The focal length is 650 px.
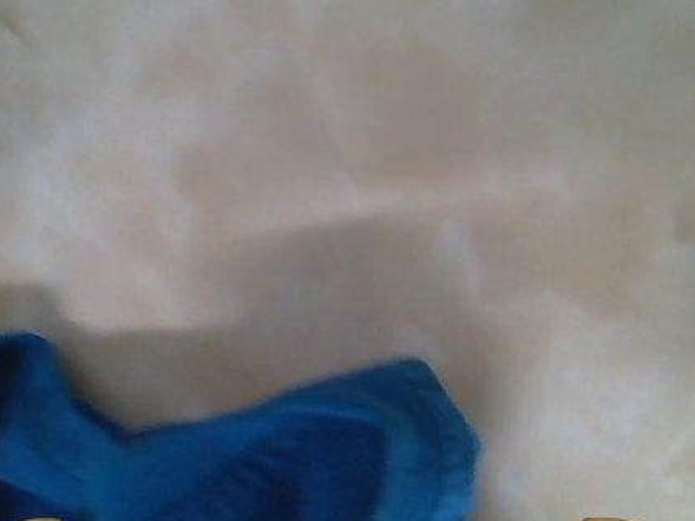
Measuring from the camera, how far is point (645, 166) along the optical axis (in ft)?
0.41

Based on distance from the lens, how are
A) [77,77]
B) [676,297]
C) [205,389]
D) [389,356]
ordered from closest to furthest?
[676,297]
[389,356]
[205,389]
[77,77]

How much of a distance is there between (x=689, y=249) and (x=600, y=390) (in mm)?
31

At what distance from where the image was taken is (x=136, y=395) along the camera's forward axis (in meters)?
0.19

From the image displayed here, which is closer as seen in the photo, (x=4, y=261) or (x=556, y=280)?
(x=556, y=280)

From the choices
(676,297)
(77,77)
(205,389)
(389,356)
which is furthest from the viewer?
(77,77)

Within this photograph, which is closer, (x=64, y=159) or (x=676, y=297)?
(x=676, y=297)

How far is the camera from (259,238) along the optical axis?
168 mm

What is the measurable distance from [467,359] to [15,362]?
5.52 inches

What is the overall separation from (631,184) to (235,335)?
0.10m

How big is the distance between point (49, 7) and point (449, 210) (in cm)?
15.4

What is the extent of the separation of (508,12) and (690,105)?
41 mm

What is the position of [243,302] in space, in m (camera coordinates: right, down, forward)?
(-0.028, 0.011, 0.170)

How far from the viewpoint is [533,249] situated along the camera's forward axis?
0.442ft

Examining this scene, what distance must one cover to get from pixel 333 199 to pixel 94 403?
0.11 metres

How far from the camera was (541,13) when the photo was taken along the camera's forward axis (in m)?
0.14

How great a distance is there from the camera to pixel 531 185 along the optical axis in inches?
5.31

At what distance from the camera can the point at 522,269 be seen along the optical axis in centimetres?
13.6

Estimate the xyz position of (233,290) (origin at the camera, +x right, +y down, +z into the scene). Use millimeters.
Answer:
(-31, 8, 172)

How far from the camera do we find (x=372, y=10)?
0.503 ft

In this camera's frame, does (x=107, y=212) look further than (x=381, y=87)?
Yes

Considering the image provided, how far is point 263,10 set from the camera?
0.553 feet

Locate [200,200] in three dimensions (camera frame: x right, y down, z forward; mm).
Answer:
(-41, -16, 178)
